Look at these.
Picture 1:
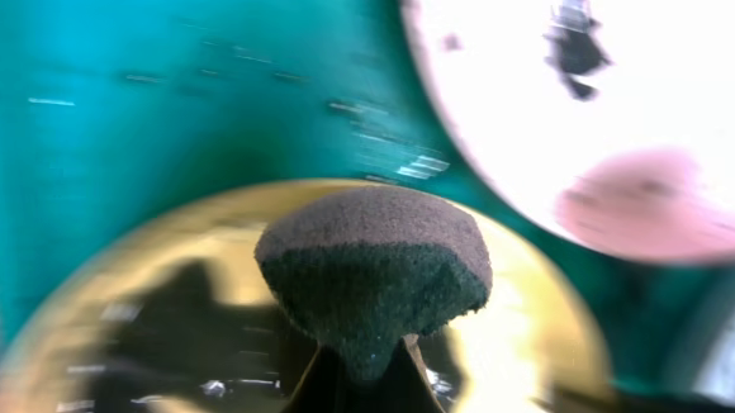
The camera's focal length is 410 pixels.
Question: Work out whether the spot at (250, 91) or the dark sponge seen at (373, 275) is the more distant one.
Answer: The spot at (250, 91).

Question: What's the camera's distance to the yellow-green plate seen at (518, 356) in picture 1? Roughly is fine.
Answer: Around 6 inches.

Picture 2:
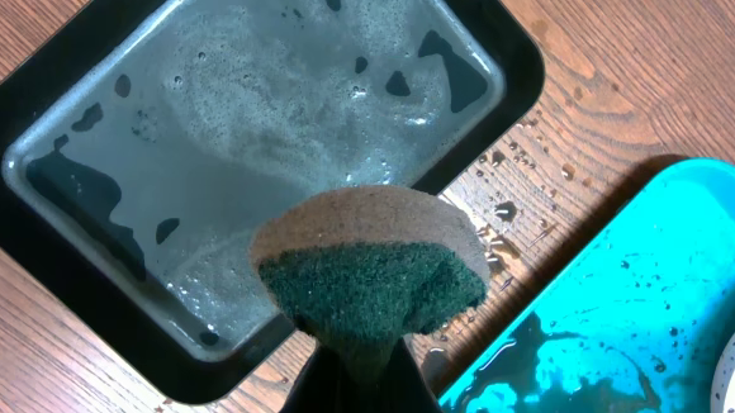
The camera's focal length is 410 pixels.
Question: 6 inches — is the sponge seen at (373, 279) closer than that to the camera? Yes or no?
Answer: Yes.

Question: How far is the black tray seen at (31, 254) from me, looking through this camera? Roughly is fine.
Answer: Around 8 inches.

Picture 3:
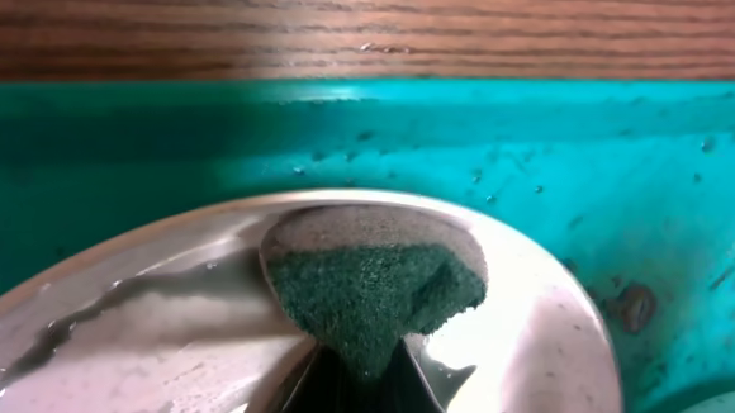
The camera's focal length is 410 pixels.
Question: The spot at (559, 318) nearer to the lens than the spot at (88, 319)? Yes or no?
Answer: No.

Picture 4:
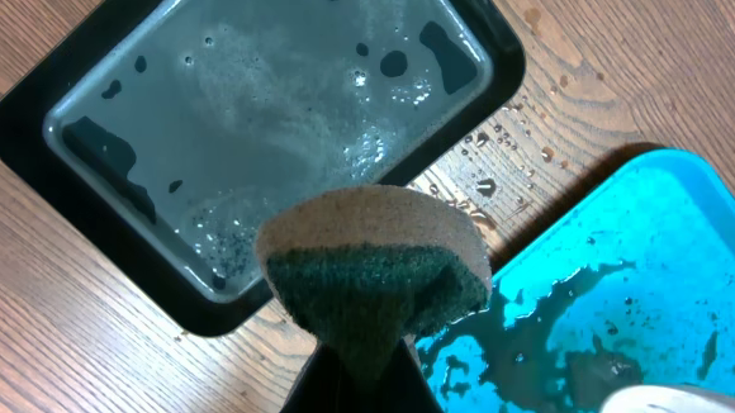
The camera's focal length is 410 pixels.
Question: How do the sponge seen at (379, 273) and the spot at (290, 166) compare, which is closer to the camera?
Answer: The sponge seen at (379, 273).

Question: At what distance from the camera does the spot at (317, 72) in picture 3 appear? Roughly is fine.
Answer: Around 4 inches.

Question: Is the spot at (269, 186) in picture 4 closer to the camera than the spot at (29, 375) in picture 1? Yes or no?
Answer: No.

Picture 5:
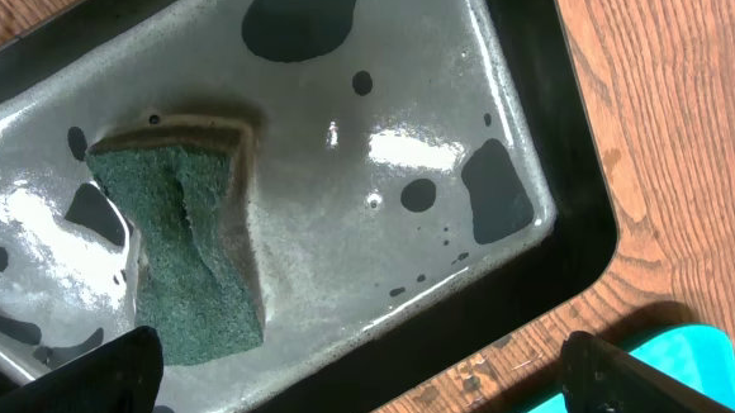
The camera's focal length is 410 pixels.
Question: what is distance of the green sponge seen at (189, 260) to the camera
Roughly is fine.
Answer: Around 6 inches.

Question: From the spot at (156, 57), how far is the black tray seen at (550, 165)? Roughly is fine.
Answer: Around 7 inches.

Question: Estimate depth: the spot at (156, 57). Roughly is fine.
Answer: Around 6 inches.

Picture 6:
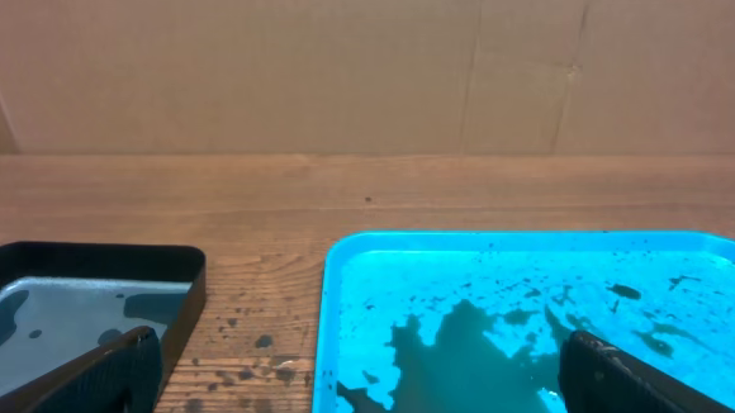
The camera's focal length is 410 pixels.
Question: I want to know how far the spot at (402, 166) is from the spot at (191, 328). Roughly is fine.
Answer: Around 14 inches.

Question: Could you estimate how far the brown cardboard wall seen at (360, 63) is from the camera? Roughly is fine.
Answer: Around 22 inches.

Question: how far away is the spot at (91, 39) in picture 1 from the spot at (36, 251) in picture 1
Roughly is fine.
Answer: Around 3 inches.

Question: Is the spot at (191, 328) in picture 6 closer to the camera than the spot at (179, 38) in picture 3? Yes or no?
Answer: No.

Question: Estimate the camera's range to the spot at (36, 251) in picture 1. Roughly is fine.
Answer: Around 5 inches.

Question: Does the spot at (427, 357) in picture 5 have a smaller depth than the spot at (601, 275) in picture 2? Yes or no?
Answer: Yes.

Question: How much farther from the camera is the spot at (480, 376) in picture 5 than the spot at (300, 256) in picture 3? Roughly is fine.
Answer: 6 inches.

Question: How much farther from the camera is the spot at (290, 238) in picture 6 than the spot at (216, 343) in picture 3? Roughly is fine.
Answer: 13 inches.

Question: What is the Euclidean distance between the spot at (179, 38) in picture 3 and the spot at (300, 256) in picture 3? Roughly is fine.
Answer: Around 2 inches.

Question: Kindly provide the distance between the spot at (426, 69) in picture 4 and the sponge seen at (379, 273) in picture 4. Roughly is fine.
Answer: Around 9 inches.

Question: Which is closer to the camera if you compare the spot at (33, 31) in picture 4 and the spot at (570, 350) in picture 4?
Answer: The spot at (33, 31) in picture 4.

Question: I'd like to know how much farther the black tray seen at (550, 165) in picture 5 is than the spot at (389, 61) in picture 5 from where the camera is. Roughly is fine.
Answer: Around 1 inch.

